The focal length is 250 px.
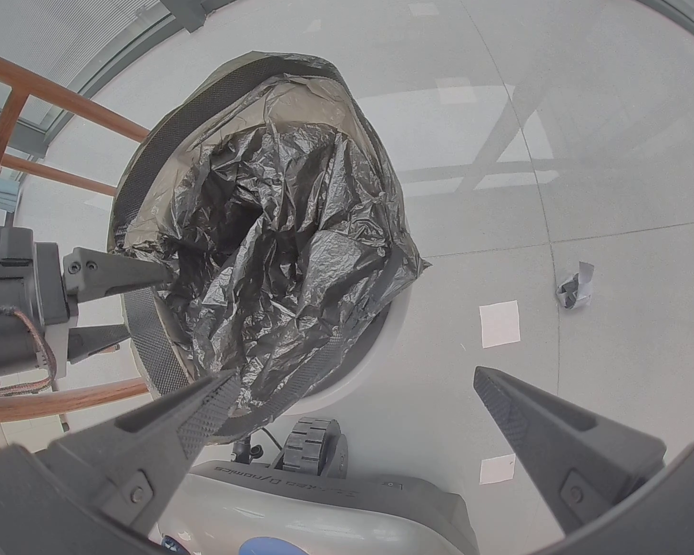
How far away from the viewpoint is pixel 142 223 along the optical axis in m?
0.180

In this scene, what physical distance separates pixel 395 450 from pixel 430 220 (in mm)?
402

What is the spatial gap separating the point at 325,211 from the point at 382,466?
1.509 ft

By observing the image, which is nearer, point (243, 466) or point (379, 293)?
point (379, 293)

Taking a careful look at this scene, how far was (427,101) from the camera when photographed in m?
0.369

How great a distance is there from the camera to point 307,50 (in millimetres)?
419

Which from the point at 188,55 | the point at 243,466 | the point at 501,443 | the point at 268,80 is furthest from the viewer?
the point at 188,55

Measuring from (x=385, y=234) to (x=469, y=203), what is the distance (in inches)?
11.55

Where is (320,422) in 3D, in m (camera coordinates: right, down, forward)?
(-0.045, 0.241, 0.380)

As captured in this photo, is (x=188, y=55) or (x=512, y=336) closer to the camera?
(x=512, y=336)

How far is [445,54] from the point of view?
356 mm

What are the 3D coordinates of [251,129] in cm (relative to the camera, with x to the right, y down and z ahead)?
(-7.3, -10.9, 15.8)

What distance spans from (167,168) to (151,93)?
79.4 centimetres

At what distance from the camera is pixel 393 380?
38.7 cm

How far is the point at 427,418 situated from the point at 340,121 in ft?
1.431

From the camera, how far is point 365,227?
0.481ft

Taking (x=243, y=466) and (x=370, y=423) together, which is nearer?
(x=243, y=466)

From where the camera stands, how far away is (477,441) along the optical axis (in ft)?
1.167

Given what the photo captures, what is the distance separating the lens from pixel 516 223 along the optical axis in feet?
1.124

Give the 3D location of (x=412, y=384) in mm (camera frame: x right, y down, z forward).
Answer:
(104, 176, 381)

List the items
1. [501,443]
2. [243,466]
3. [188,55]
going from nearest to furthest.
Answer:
[243,466], [501,443], [188,55]

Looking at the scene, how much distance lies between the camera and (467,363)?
36.2 cm

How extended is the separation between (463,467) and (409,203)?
0.482 metres
